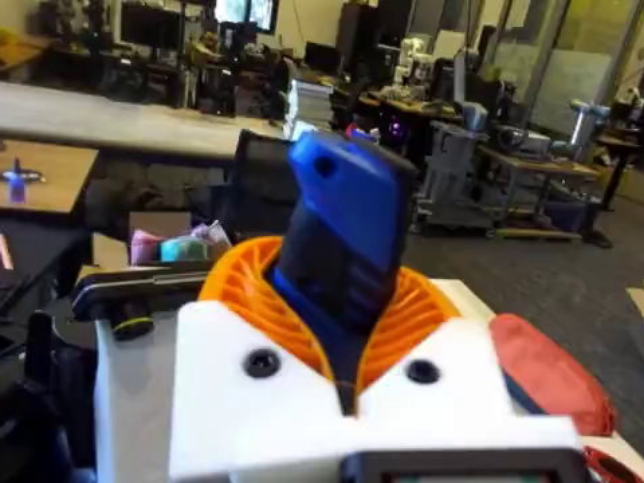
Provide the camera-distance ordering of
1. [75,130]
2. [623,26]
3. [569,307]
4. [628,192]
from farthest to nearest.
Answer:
1. [628,192]
2. [623,26]
3. [569,307]
4. [75,130]

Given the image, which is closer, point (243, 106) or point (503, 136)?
point (243, 106)

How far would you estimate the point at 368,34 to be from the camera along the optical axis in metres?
4.939

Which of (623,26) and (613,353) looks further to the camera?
(623,26)

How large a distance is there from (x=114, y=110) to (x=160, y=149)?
601 mm

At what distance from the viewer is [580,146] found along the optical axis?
4.505m

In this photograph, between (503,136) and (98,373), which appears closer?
(98,373)

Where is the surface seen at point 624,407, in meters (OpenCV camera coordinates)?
(1.517, 0.832, 2.408)

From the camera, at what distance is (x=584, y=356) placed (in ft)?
9.155

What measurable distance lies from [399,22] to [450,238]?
2413mm

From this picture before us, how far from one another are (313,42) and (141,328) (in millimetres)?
5324

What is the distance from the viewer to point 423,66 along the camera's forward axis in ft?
15.836

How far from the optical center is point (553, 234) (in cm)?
464.2

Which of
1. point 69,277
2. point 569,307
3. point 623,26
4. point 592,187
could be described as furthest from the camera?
point 592,187

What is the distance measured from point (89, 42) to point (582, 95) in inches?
187.35

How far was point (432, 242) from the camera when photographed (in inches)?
160.18

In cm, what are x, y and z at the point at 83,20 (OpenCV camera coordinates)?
(-204.4, -190.2, 426.7)

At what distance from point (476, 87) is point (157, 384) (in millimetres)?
4582

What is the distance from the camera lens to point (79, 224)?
139.2cm

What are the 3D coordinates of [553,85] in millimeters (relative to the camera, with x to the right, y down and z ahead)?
(2456, -1662, 5086)

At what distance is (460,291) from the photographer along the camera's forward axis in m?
1.051

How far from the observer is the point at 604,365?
273.5 cm

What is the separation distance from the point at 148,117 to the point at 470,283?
2337 millimetres
